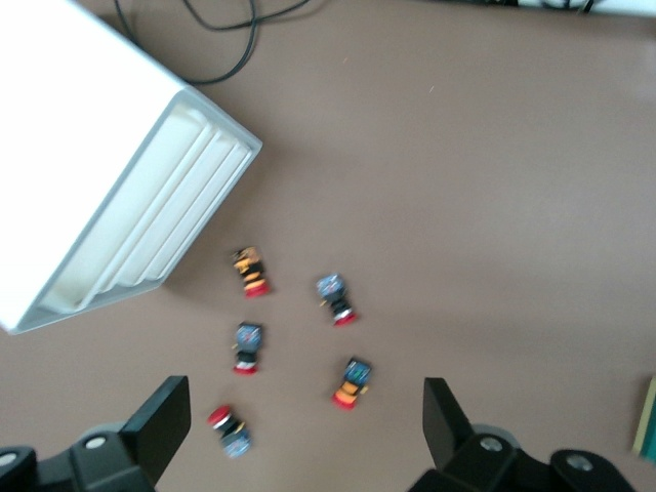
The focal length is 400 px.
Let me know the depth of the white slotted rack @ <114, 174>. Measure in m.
0.354 metres.
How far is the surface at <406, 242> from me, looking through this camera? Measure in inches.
24.4 inches.
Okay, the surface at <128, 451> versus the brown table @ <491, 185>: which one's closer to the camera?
The surface at <128, 451>.
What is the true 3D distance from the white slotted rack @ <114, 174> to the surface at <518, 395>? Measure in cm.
63.7 centimetres.
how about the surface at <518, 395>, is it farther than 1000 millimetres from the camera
Nope.
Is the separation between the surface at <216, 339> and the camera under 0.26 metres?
Nope.
